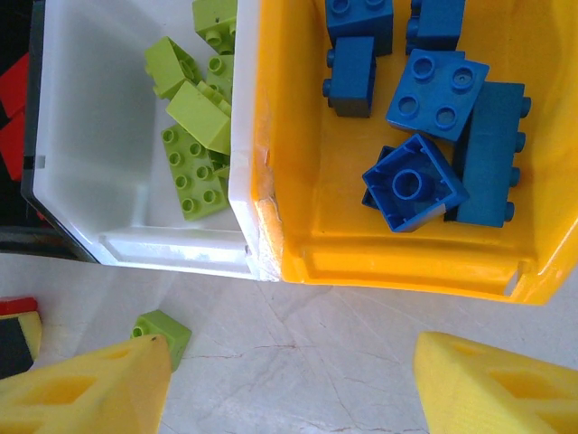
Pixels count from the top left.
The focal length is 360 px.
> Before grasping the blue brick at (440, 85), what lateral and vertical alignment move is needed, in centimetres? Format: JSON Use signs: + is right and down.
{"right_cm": 6.3, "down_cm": -5.7}
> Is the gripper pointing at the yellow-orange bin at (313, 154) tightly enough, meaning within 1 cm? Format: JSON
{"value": false}
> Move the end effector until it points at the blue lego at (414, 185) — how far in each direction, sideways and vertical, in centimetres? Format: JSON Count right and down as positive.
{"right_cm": 5.8, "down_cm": -1.4}
